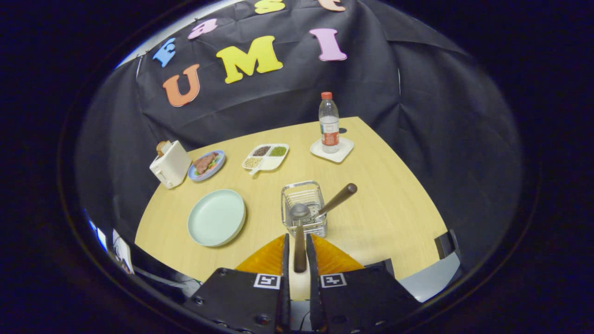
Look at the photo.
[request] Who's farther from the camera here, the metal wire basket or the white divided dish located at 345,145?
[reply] The white divided dish.
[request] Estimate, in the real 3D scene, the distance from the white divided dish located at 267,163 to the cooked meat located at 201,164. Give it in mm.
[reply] 358 millimetres.
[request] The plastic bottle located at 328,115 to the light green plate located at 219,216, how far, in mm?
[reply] 466 millimetres.
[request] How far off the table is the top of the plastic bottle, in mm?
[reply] 225 millimetres.
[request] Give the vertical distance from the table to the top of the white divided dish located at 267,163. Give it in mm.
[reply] 18 millimetres.
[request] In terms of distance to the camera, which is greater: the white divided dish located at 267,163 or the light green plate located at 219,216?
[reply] The white divided dish.
